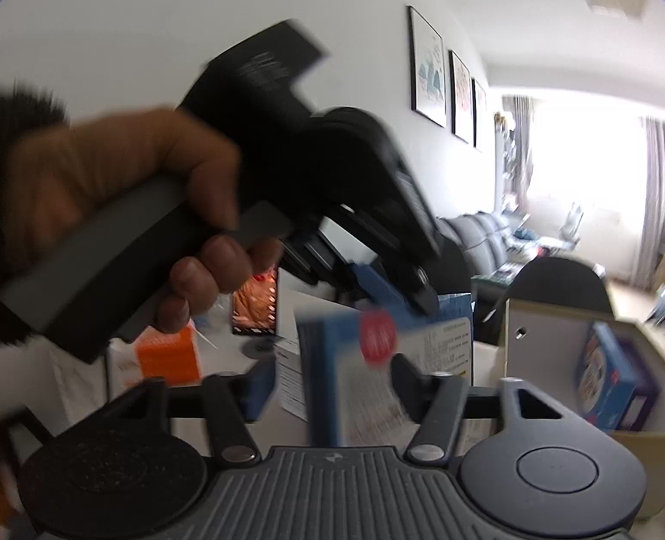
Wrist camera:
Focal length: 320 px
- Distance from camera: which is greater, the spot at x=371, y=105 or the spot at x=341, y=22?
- The spot at x=371, y=105.
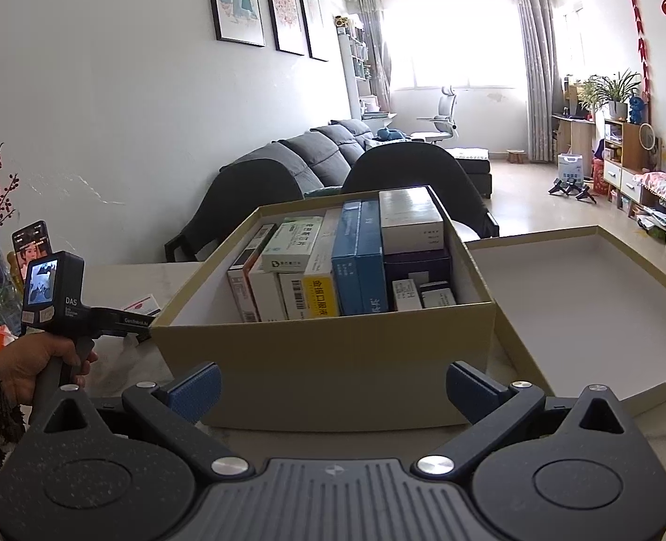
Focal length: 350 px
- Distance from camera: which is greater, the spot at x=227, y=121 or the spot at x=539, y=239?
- The spot at x=227, y=121.
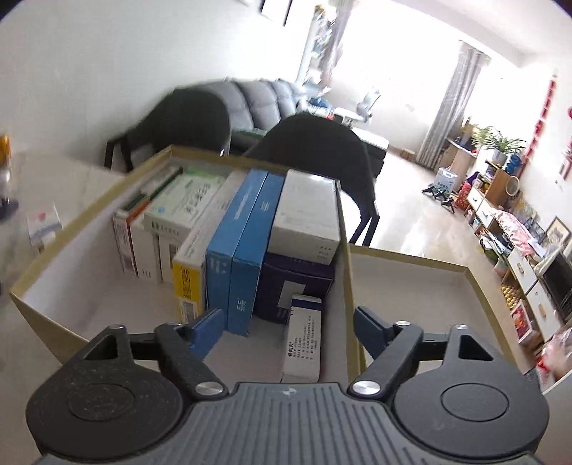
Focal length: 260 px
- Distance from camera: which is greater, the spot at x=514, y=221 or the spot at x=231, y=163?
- The spot at x=514, y=221.
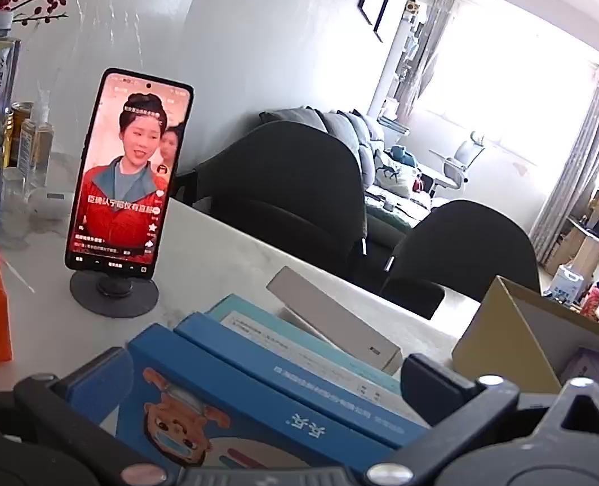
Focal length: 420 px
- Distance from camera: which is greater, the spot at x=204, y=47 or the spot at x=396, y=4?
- The spot at x=396, y=4.
